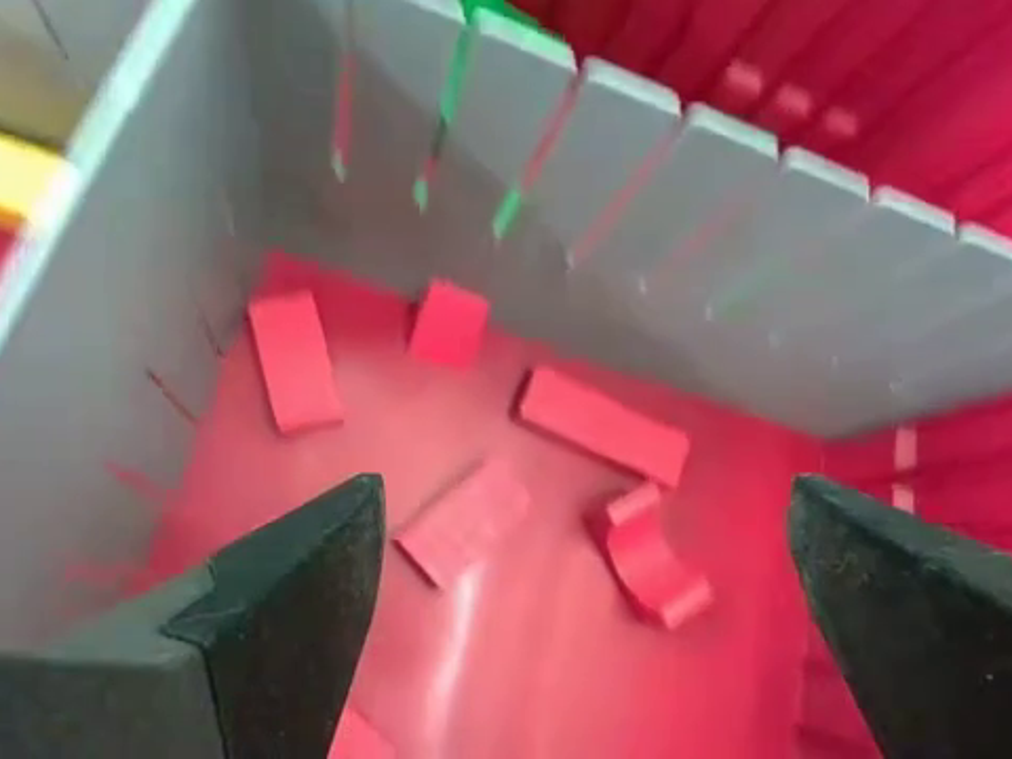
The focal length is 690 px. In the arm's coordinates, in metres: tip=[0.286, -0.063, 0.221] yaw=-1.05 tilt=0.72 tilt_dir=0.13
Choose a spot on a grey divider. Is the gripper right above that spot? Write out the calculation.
Grey divider: at (3, 507)
Going straight down, the gripper lands at: (396, 567)
Gap right in the picture: about -0.108 m
Gap up in the picture: about 0.004 m
Picture right, in the arm's axes = (cos(yaw), sin(yaw)) = (cos(-1.05), sin(-1.05)) = (0.498, -0.867)
Picture up, in the arm's axes = (-sin(yaw), cos(yaw)) = (0.867, 0.498)
Move = gap right * picture right + gap up * picture up = -0.108 * (0.498, -0.867) + 0.004 * (0.867, 0.498) = (-0.050, 0.096) m
Target = tip + move = (0.286, -0.063) + (-0.050, 0.096) = (0.236, 0.033) m
Distance to move = sqrt((-0.050)^2 + 0.096^2) = 0.108 m
Lined up (within 0.02 m)? 0.108 >= 0.02, so no
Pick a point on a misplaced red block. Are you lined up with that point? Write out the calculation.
Misplaced red block: at (452, 313)
Going straight down, the gripper lands at: (396, 567)
Gap right in the picture: about 0.017 m
Gap up in the picture: about 0.118 m
Picture right, in the arm's axes = (cos(yaw), sin(yaw)) = (cos(-1.05), sin(-1.05)) = (0.498, -0.867)
Picture up, in the arm's axes = (-sin(yaw), cos(yaw)) = (0.867, 0.498)
Move = gap right * picture right + gap up * picture up = 0.017 * (0.498, -0.867) + 0.118 * (0.867, 0.498) = (0.111, 0.044) m
Target = tip + move = (0.286, -0.063) + (0.111, 0.044) = (0.397, -0.019) m
Distance to move = sqrt(0.111^2 + 0.044^2) = 0.119 m
Lined up (within 0.02 m)? 0.119 >= 0.02, so no
